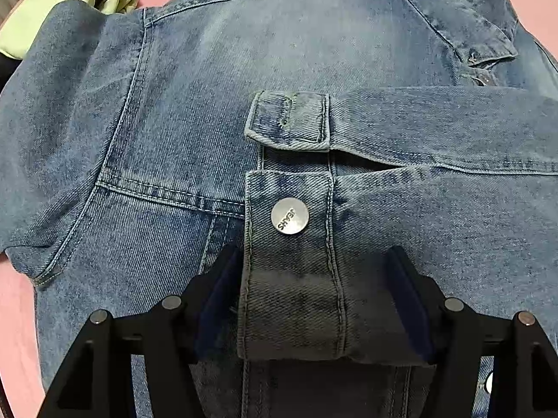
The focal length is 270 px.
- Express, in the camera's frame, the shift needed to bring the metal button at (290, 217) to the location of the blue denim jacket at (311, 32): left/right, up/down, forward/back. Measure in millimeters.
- 9 millimeters right / 105 millimeters up / 41 millimeters forward
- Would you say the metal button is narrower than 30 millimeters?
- yes
